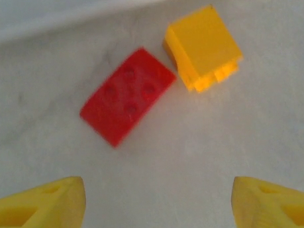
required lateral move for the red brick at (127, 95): left
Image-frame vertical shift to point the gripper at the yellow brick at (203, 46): up
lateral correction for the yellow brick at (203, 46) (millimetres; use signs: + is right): 27
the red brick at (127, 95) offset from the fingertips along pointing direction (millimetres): 71
